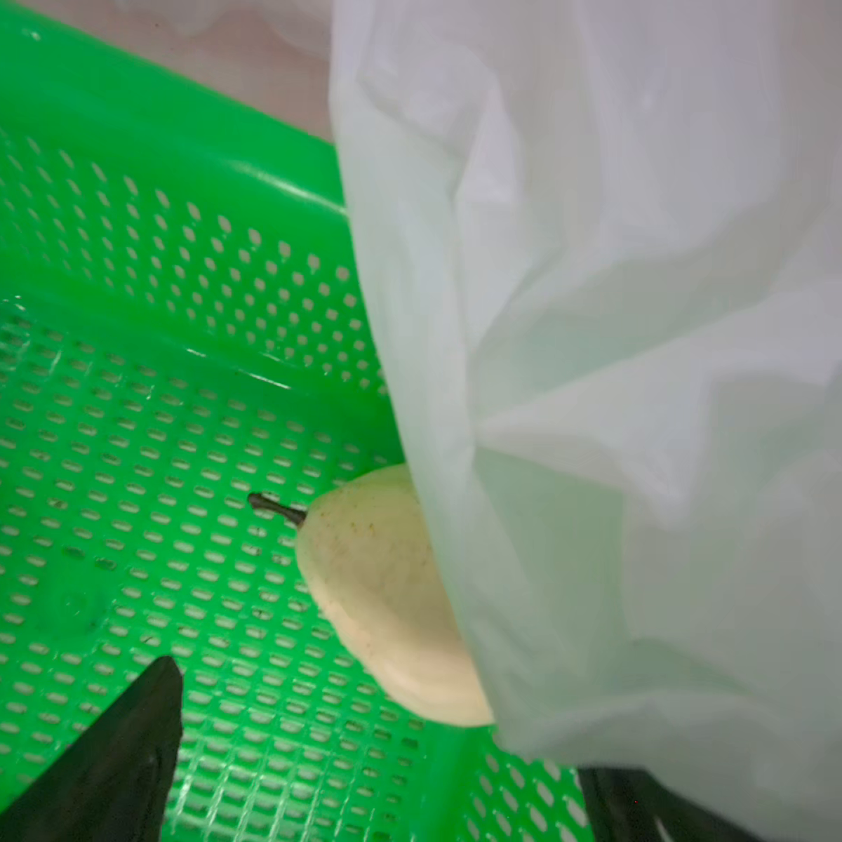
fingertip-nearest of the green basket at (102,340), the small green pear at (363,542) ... small green pear
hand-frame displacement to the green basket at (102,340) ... left 4.0 inches; up 1.2 inches; forward 4.1 inches
